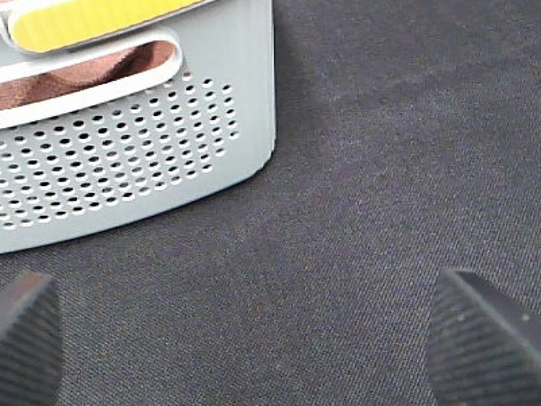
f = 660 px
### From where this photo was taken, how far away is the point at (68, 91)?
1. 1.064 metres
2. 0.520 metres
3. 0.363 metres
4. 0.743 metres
3

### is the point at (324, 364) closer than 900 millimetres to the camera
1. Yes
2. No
1

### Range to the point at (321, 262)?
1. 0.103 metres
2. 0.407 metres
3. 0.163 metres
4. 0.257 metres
2

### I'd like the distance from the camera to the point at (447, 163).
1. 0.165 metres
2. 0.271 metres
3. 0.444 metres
3

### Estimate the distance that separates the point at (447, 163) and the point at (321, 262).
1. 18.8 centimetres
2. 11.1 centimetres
2

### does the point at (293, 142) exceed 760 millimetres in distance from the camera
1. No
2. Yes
1

